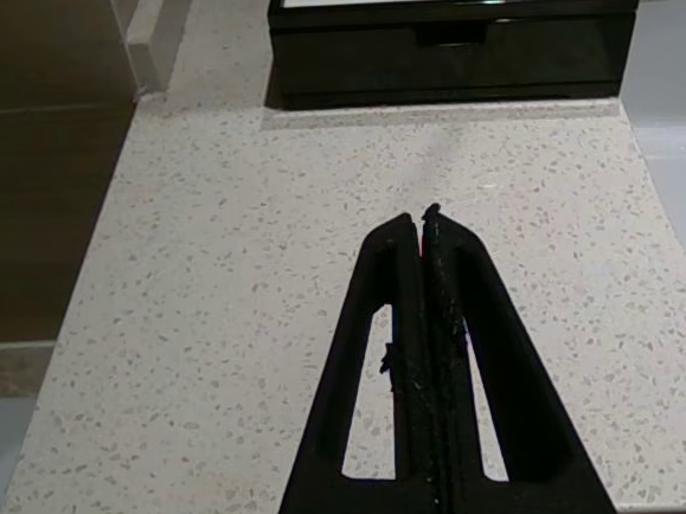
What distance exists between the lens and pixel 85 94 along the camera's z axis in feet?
1.716

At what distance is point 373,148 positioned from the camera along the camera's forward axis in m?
0.468

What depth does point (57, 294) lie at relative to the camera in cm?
66.9

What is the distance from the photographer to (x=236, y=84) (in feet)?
1.733

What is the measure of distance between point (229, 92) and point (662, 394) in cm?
33.5

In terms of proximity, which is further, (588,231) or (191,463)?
(588,231)

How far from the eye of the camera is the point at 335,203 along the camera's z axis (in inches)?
17.15

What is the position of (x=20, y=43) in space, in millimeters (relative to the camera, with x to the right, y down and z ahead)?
(-205, -136, 496)

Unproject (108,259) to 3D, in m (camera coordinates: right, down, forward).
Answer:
(-0.126, 0.002, 0.417)

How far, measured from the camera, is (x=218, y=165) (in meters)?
0.468

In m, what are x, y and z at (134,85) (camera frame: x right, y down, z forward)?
(-0.138, -0.114, 0.518)

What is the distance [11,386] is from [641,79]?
0.607 m

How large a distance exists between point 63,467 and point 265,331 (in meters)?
0.109

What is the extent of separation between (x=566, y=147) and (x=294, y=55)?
0.566 ft

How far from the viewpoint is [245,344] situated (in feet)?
1.212

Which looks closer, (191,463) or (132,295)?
(191,463)

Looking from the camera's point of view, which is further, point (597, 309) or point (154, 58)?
point (154, 58)

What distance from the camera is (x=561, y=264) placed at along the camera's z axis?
38.8 centimetres

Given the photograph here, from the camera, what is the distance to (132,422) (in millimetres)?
345

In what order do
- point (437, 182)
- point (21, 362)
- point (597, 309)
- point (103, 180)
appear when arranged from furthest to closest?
point (21, 362), point (103, 180), point (437, 182), point (597, 309)

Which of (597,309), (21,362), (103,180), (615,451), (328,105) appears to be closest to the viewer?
(615,451)

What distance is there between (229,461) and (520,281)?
0.166 meters

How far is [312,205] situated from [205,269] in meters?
0.071
